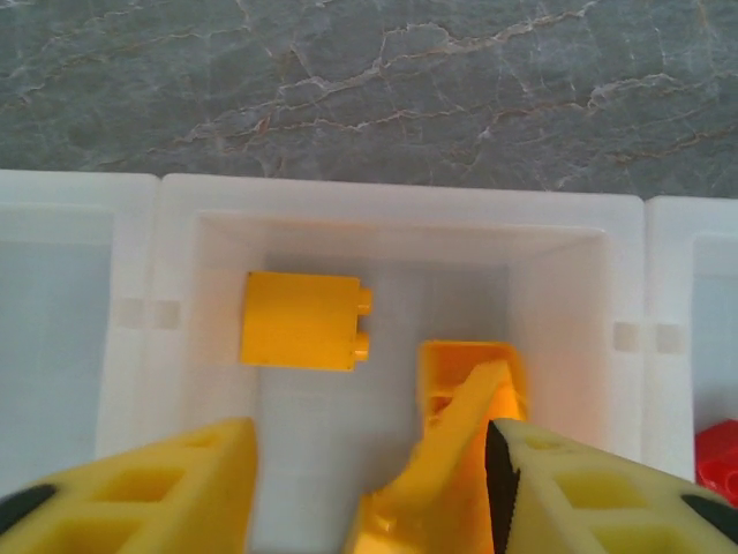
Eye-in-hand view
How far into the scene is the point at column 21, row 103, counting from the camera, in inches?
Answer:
7.7in
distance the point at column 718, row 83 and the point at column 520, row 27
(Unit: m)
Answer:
0.088m
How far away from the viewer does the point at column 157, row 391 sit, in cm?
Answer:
10.8cm
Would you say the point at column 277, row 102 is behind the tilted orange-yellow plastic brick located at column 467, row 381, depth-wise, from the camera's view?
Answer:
Yep
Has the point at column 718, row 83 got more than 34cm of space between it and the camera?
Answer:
Nope
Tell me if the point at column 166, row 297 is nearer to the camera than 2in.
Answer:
Nope
